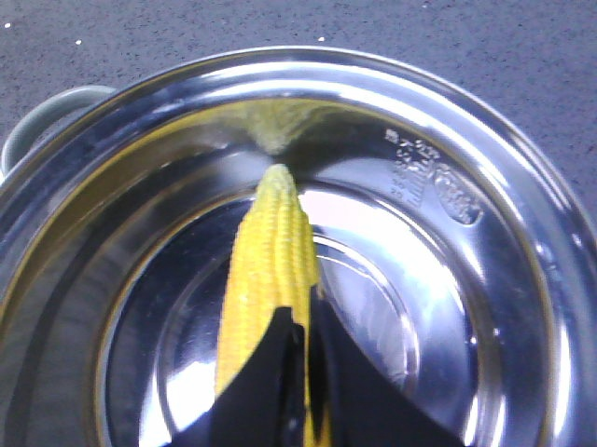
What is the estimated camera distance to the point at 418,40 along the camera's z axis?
387mm

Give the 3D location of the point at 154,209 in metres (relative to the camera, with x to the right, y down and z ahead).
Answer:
(-0.070, -0.001, 0.228)

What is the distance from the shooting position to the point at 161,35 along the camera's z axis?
42.2 centimetres

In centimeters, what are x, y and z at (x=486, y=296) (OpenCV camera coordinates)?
(8.1, 3.6, 19.6)

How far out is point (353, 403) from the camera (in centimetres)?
7.1

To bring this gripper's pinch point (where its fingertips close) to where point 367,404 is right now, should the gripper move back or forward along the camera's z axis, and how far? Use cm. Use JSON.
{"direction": "back", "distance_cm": 4.6}

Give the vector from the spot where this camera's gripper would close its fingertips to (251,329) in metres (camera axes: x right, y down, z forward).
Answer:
(-0.017, 0.006, 0.031)

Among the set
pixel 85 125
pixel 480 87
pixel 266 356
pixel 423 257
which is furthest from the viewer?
pixel 480 87

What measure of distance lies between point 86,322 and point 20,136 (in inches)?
3.69

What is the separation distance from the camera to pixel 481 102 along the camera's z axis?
0.581ft

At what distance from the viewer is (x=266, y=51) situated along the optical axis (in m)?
0.201

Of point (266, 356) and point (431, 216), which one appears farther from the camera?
point (431, 216)

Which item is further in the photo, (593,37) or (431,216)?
(593,37)

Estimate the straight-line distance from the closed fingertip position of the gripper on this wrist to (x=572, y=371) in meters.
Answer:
0.088

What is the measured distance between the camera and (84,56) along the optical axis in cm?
41.8

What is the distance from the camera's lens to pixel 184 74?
205 mm

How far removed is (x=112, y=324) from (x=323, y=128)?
5.41 inches

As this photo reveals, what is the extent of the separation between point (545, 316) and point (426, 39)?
0.292 m

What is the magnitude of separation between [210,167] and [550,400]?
171 mm

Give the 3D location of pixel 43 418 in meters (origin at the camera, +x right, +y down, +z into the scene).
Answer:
(-0.103, 0.084, 0.189)

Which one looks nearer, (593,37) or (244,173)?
(244,173)

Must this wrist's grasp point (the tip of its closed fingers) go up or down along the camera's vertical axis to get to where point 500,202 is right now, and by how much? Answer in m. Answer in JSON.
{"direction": "up", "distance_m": 0.036}

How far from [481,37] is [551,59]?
56mm

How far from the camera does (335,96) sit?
0.200m

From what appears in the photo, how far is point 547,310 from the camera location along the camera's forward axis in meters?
0.158

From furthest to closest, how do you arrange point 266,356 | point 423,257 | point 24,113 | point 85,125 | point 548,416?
point 24,113, point 423,257, point 85,125, point 548,416, point 266,356

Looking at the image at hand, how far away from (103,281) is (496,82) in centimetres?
31.2
